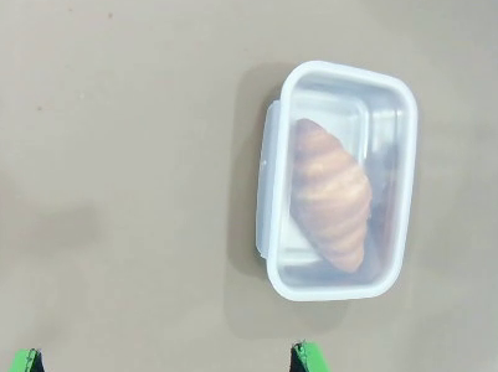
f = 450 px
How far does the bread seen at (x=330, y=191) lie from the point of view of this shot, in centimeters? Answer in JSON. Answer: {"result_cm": 41.4}
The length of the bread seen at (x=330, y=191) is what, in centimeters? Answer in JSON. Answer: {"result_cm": 12.2}
